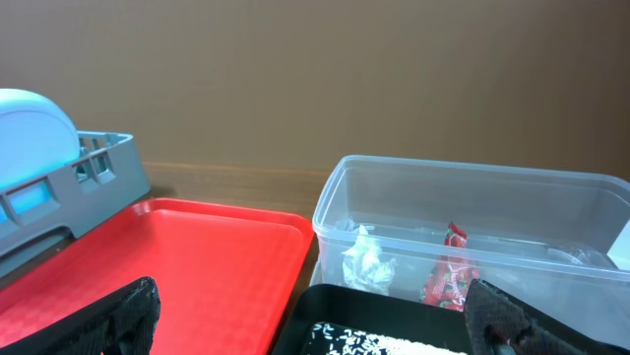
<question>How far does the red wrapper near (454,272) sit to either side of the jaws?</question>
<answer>Roughly 11.4 centimetres to the right.</answer>
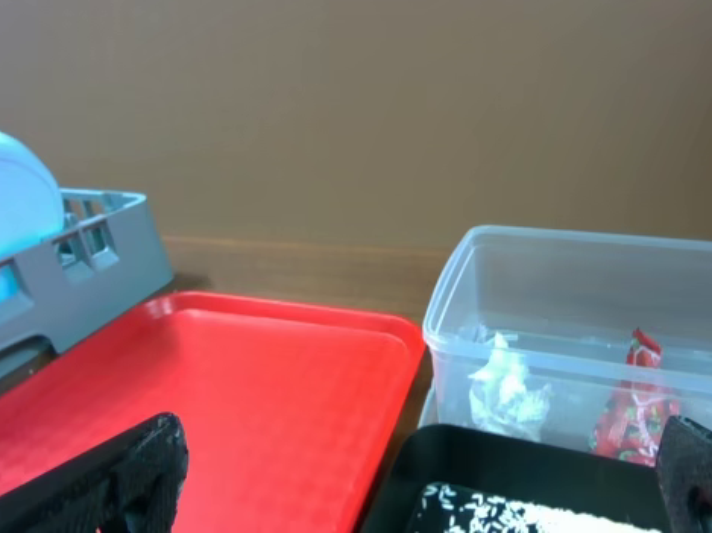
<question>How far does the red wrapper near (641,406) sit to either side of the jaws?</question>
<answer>Roughly 11.4 centimetres to the right.</answer>
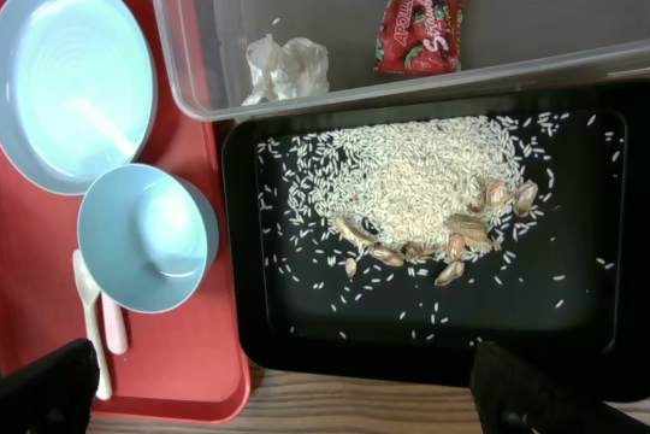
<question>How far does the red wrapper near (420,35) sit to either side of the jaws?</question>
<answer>Roughly 8.9 centimetres to the right.</answer>
